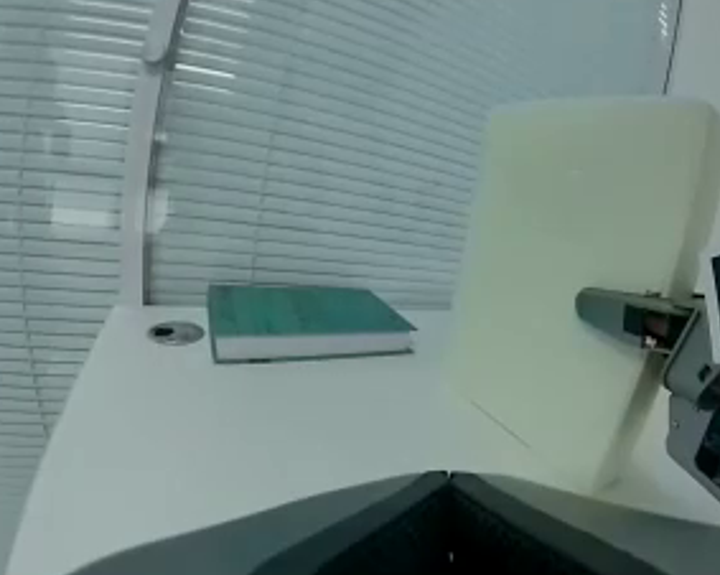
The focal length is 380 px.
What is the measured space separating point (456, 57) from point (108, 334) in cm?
66.3

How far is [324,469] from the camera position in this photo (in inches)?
11.72

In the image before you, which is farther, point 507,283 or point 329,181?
point 329,181

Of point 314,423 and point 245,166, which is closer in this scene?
point 314,423

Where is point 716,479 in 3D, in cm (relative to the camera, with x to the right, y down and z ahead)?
(20.0, 11.6, 14.8)

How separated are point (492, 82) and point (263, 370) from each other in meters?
0.607

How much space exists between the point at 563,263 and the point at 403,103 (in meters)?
0.424

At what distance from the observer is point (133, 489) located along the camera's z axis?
0.821ft

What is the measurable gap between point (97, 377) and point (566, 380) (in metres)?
0.451

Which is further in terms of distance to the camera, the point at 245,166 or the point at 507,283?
the point at 245,166

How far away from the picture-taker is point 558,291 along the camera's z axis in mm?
296

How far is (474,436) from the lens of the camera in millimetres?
352

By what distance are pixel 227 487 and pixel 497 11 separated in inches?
31.01

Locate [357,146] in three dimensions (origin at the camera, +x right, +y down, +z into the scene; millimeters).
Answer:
(-9, -223, 595)

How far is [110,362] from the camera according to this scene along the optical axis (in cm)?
40.0

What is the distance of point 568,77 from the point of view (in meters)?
0.663

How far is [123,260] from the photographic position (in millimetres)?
525

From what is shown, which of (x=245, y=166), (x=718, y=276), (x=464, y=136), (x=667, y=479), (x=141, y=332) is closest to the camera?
(x=718, y=276)

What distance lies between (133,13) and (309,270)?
1.469ft

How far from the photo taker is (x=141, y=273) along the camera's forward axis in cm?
53.7

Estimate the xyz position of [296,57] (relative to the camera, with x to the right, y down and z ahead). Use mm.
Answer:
(-104, -332, 521)

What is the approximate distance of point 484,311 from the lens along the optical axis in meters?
0.385

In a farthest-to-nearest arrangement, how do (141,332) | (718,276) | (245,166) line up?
(245,166)
(141,332)
(718,276)
